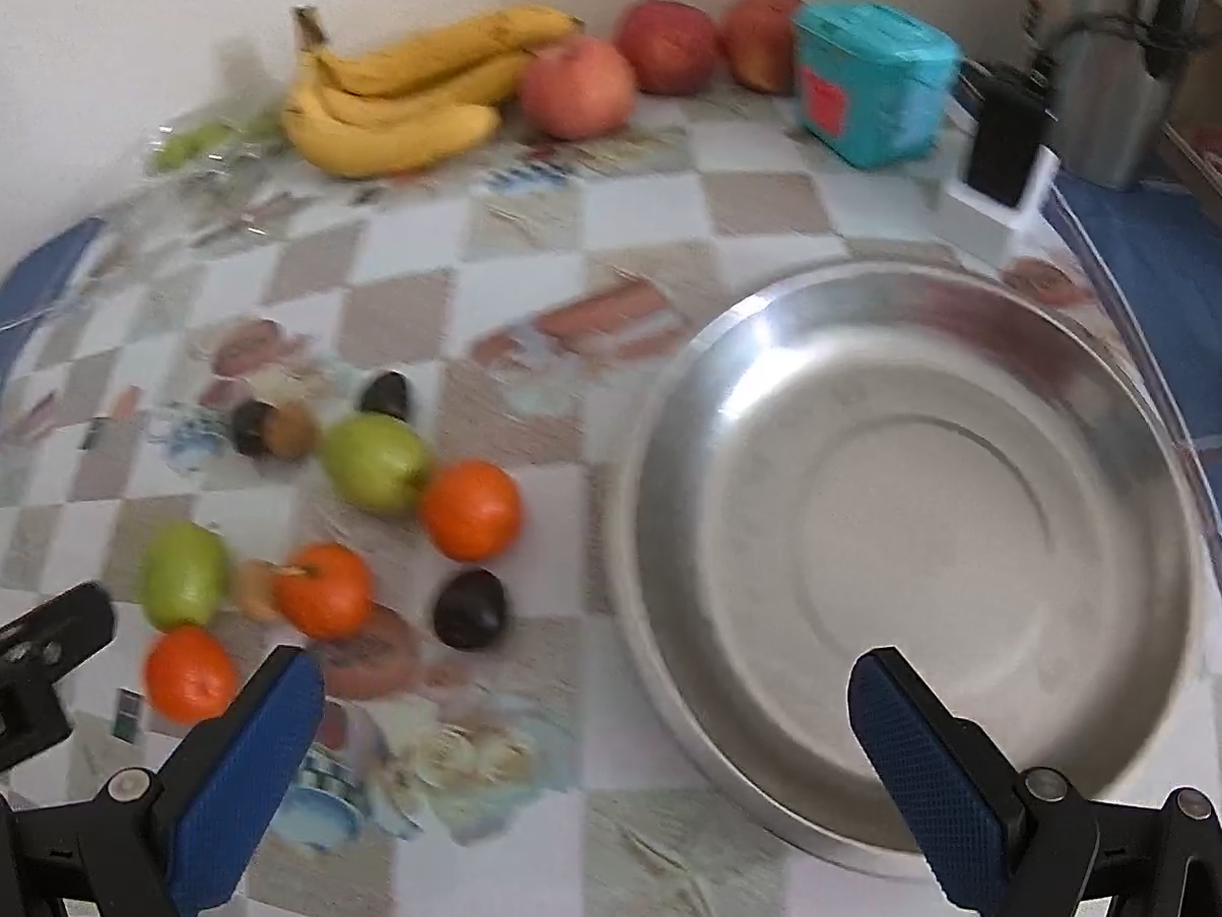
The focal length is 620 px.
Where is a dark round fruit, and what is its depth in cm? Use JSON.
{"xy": [469, 611], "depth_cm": 20.4}
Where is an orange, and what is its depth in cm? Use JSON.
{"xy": [474, 502], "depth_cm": 21.2}
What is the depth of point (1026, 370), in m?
0.219
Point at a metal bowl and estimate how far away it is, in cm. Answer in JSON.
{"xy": [886, 451], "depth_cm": 22.6}
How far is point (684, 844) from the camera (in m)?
0.173
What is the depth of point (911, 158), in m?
0.312
